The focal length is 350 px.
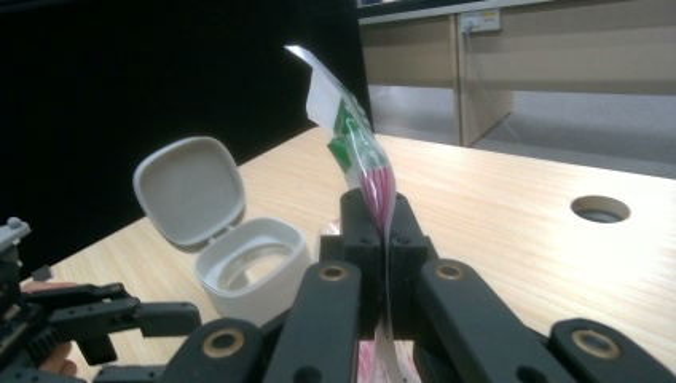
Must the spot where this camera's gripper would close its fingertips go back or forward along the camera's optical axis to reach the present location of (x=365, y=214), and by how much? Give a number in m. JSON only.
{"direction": "back", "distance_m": 0.020}

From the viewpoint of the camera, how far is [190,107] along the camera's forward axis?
1092 millimetres

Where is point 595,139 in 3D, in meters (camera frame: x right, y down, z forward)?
(1.272, -0.255, 1.695)

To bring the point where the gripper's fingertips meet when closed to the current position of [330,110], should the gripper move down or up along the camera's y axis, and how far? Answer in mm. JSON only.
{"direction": "up", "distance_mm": 31}

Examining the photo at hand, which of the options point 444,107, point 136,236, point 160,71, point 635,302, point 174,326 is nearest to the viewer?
point 174,326

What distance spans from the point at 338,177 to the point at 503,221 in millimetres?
247

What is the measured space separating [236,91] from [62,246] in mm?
682

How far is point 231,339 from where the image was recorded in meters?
0.057

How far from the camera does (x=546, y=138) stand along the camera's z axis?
5.941 ft

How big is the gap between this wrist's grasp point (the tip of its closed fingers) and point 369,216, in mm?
21

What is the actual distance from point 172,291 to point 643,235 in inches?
18.98

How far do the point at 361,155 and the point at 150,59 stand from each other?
1.113m

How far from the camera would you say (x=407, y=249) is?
7.7 centimetres

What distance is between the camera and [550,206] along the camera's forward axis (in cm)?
37.9

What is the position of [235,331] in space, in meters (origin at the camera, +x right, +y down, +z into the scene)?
(-0.017, 0.023, 0.058)

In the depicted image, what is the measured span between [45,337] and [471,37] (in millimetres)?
1776

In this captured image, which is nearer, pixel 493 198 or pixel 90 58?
pixel 493 198

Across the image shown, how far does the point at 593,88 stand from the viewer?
1.381 metres

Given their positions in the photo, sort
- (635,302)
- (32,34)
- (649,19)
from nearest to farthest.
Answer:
(635,302) < (32,34) < (649,19)

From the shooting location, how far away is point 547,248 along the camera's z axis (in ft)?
1.081

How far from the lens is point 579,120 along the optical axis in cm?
188.0

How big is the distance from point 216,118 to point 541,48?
4.347 ft

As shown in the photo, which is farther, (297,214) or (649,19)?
(649,19)

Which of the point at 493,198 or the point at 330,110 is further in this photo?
the point at 493,198

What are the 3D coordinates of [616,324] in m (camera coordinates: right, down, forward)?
(0.205, 0.098, 0.253)

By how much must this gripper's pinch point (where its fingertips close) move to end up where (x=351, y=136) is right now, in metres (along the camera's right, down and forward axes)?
(-0.005, -0.023, -0.009)

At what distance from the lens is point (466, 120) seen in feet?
5.951
